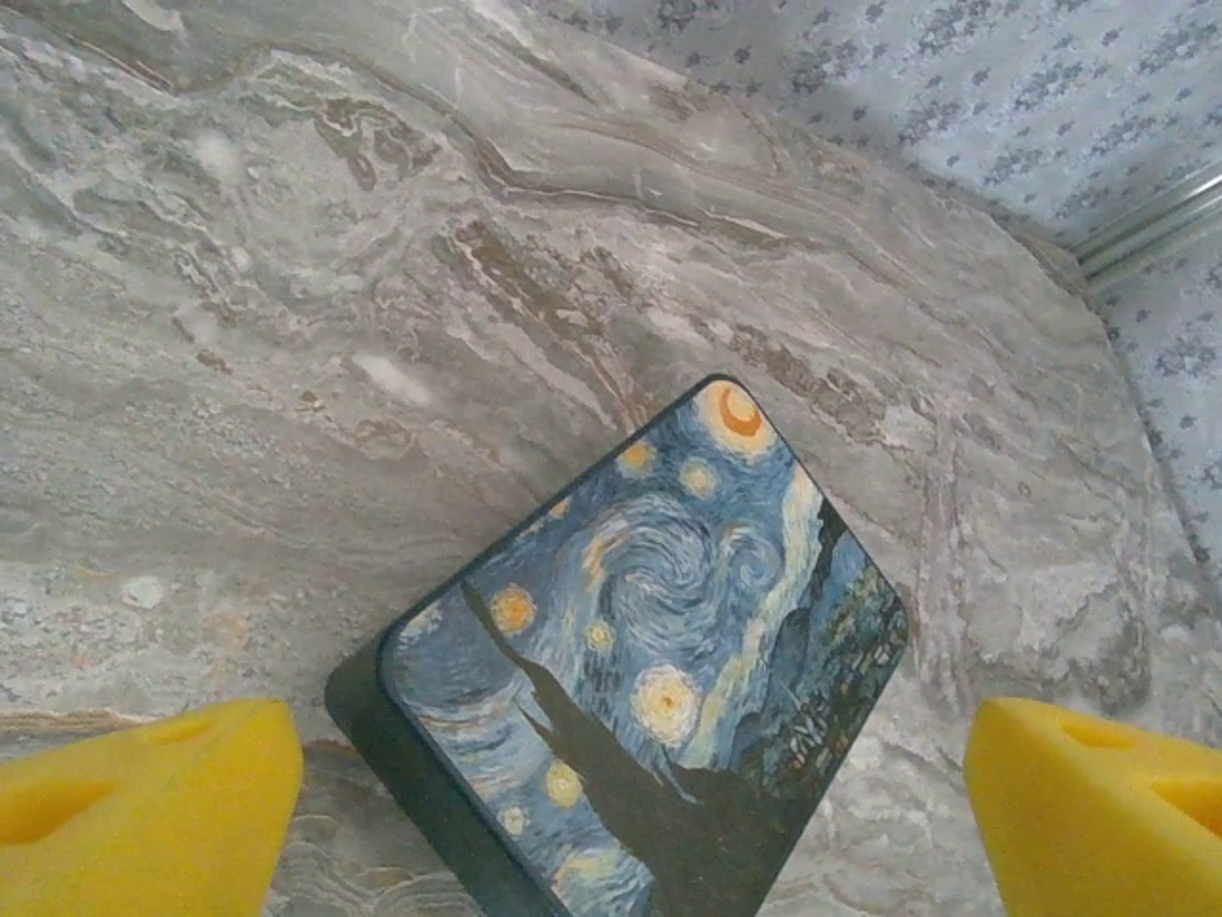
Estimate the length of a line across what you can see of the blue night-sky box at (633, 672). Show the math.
Actual size ≈ 12.8 cm
Opposite edges: (518, 525), (782, 864)
Apparent size = √((782 − 518)² + (864 − 525)²) = 430 px
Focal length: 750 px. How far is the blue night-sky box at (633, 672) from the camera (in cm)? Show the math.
Distance = focal length × actual size / apparent size = 750 × 12.8 / 430 = 22.3 cm
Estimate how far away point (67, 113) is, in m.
0.260
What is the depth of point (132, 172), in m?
0.265
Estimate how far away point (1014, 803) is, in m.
0.083
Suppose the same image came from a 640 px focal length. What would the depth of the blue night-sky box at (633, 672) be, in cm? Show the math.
Distance = focal length × actual size / apparent size = 640 × 12.8 / 430 = 19.1 cm
